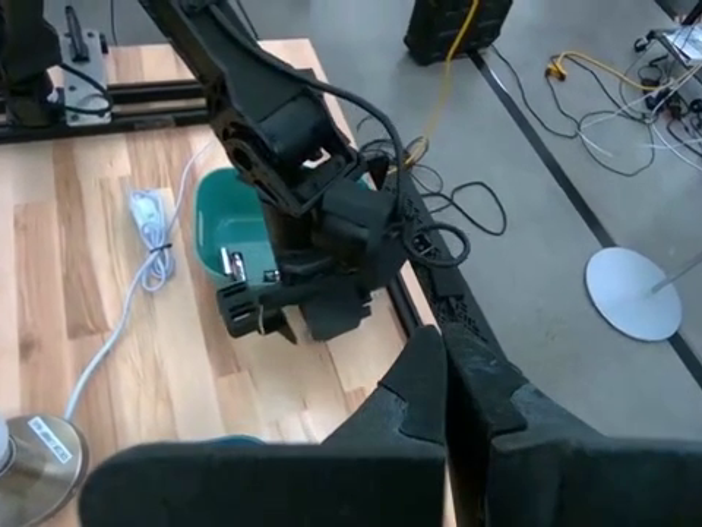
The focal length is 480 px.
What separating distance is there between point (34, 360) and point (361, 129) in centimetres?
165.2

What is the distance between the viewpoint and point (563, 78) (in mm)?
2452

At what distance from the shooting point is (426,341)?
93 mm

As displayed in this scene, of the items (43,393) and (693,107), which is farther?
(693,107)

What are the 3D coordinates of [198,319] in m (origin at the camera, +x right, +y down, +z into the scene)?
(-0.172, 0.064, 0.551)

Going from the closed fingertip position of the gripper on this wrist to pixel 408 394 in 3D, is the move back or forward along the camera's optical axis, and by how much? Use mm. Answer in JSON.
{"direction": "back", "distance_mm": 37}

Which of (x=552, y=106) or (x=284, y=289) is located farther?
(x=552, y=106)

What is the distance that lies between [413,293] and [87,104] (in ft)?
1.642

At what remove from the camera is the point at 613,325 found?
5.447 feet

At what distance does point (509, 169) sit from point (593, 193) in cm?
40.0

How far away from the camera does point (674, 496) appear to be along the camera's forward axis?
0.033m

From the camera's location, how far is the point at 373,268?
0.395 m

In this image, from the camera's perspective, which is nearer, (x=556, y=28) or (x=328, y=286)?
(x=328, y=286)

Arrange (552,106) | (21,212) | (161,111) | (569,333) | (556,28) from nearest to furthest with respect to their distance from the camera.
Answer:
1. (21,212)
2. (161,111)
3. (569,333)
4. (552,106)
5. (556,28)

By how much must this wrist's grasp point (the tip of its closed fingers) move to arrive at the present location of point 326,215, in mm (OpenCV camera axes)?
(-37, -56, 267)

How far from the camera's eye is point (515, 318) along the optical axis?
1635mm

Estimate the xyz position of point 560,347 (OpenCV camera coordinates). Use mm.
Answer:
(734, 294, 1598)

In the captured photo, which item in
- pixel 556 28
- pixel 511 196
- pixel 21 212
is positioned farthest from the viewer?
pixel 556 28

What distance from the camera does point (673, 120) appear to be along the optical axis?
244.3 centimetres

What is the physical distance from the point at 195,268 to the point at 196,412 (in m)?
0.171

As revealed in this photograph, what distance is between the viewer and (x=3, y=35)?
0.511 m

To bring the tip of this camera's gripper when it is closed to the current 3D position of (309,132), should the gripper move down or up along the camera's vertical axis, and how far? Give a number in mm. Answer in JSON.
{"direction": "up", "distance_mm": 120}

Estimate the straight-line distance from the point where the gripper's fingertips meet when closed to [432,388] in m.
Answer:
0.036

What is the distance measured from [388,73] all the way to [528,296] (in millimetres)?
1234

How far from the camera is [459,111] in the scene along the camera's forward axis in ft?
7.094

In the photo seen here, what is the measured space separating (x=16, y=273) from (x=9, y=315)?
2.05 inches

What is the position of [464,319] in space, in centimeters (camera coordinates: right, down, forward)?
(22.2, 10.9, 90.9)
